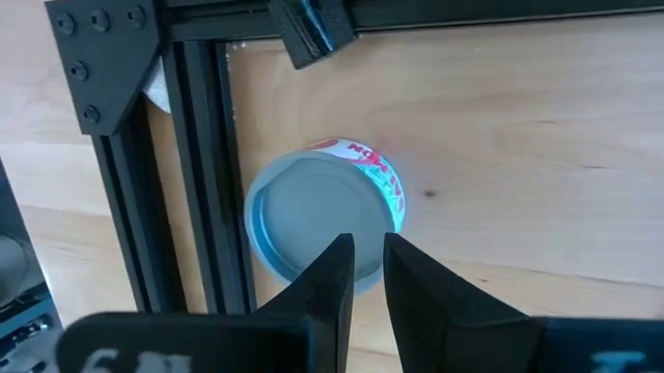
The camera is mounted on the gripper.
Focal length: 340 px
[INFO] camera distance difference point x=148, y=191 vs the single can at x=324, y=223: 0.048 metres
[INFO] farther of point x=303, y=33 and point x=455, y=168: point x=455, y=168
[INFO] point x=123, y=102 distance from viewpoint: 0.158 metres
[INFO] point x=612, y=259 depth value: 0.134 metres
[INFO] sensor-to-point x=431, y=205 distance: 0.150 metres
